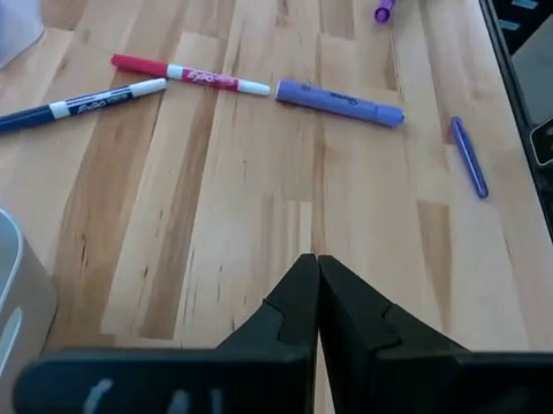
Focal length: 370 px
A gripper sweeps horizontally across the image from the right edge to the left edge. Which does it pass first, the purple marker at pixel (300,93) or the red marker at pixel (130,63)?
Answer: the purple marker
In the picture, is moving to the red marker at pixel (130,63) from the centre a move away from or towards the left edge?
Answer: towards
